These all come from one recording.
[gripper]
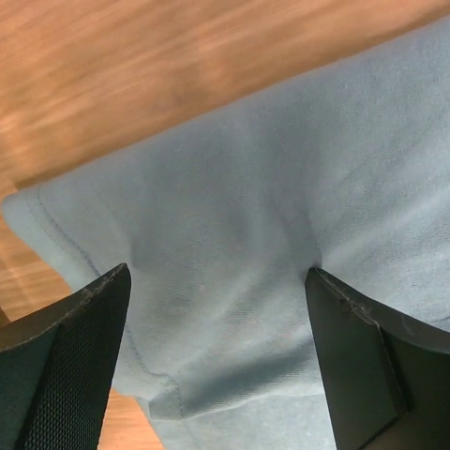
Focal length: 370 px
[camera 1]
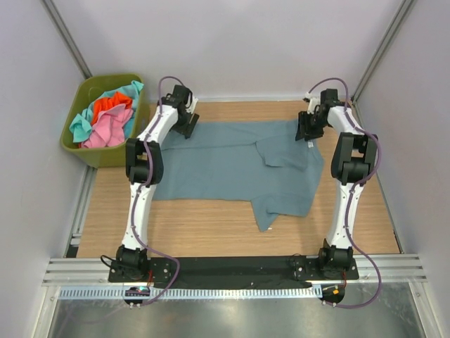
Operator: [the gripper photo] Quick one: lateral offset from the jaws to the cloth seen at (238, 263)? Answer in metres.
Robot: right: 0.007m
